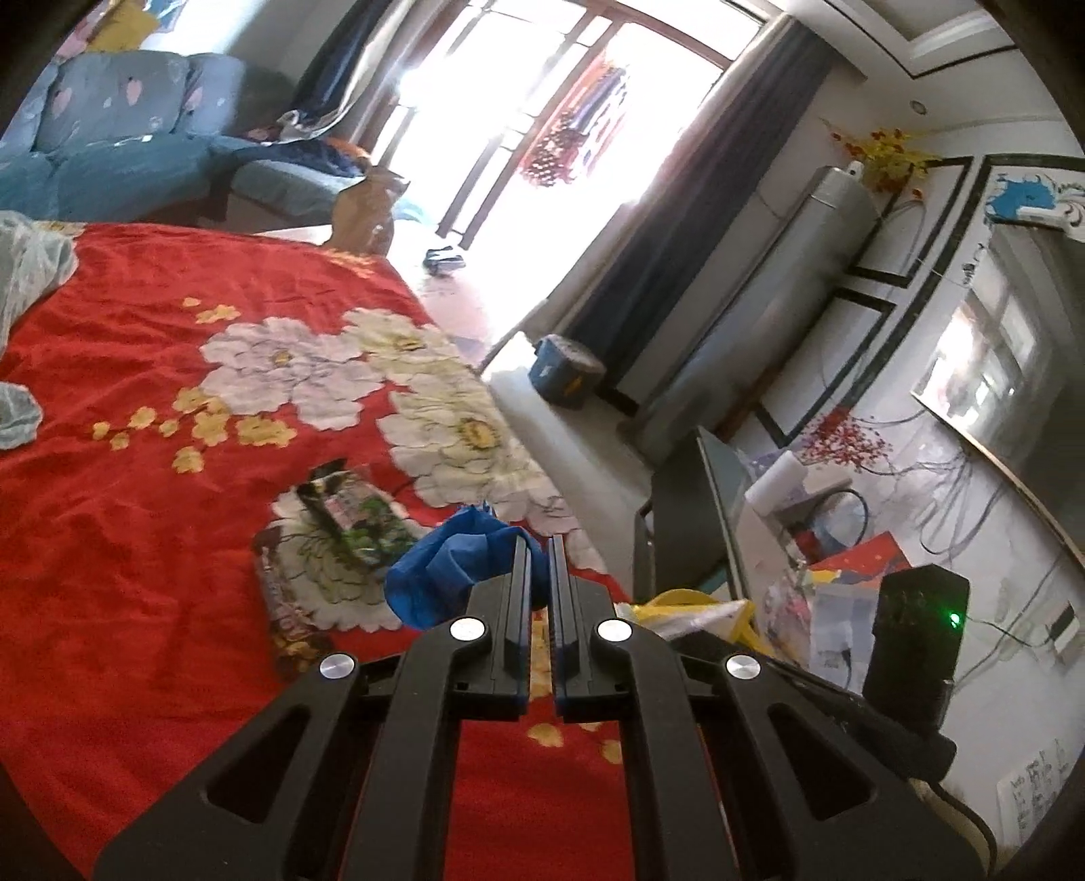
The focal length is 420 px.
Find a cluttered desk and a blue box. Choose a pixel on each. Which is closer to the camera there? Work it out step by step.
Cluttered desk: at (814, 542), depth: about 99.0 cm
Blue box: at (567, 369), depth: about 186.6 cm
Depths: 99.0 < 186.6
Answer: cluttered desk
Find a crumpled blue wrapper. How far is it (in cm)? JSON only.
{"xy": [448, 569], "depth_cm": 12.4}
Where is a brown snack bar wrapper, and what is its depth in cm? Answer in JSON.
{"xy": [289, 610], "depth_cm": 16.8}
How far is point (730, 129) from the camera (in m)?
1.438
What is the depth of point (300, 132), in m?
1.557
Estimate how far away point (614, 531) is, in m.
1.449
